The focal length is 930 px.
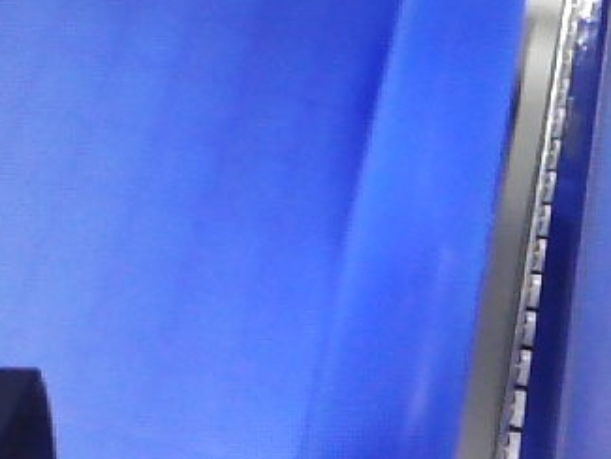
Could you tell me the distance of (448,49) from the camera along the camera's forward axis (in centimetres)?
16.6

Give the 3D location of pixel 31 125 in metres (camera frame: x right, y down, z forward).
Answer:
(-0.083, -0.032, 0.285)

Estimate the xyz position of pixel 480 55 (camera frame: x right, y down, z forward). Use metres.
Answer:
(0.032, -0.032, 0.165)

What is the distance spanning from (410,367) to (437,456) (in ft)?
0.045

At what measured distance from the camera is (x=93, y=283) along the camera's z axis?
266mm

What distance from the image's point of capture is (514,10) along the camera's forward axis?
0.169m

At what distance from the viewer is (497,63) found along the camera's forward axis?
0.164 metres

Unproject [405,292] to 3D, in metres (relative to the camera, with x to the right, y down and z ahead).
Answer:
(0.016, 0.010, 0.150)

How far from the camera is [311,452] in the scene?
14.1 centimetres

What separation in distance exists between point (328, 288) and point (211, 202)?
44mm

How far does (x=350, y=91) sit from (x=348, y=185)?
0.032m

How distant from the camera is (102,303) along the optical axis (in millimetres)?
264

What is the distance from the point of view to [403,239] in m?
0.153

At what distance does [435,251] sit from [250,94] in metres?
0.153

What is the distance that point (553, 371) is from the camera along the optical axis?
24.1 centimetres

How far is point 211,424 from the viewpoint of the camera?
262mm

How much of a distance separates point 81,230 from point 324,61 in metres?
0.093
